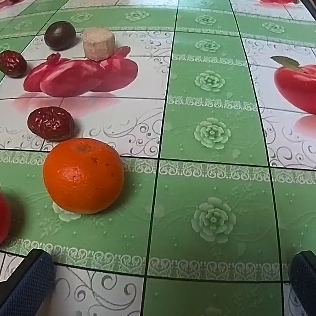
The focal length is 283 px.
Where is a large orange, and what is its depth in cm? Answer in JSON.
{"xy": [83, 174], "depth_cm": 10.8}
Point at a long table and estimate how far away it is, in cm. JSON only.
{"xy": [213, 85], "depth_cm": 18.0}
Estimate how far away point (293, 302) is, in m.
0.101
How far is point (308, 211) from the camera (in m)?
0.126
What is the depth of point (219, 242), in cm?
11.8
